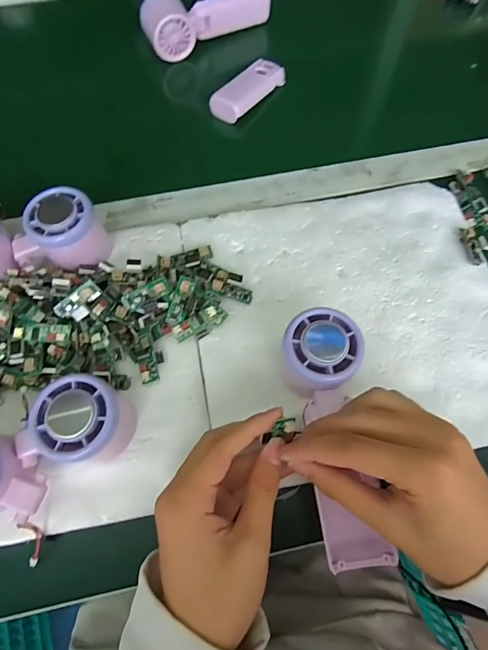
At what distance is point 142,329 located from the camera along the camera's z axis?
0.309m

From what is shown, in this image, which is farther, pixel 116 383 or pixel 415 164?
pixel 415 164

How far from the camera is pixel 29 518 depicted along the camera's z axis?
0.259 m

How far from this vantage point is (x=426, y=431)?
218 millimetres

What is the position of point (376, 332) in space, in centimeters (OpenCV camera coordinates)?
(11.2, 0.6, 32.9)

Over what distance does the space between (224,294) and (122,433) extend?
0.453ft

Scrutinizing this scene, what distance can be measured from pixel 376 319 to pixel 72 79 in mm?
501

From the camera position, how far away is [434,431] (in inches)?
8.61

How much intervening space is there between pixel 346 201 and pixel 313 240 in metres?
0.061

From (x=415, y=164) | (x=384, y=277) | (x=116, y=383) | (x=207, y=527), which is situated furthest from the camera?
(x=415, y=164)

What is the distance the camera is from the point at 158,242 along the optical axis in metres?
0.367

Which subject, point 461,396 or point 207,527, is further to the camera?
point 461,396

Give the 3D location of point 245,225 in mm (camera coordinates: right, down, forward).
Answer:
(1, -97, 375)

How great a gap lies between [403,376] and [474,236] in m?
0.155

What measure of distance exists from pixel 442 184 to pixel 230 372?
11.31 inches

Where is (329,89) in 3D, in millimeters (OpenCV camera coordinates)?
(143, -395, 645)

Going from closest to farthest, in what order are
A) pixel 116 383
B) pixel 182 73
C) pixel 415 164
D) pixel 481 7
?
pixel 116 383 → pixel 415 164 → pixel 182 73 → pixel 481 7

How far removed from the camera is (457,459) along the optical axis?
0.205m

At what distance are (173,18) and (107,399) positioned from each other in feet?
1.488

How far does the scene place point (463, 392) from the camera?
12.21 inches

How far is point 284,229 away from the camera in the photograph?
0.373 metres

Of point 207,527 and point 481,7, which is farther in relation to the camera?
point 481,7

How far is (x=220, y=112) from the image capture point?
43.6 cm
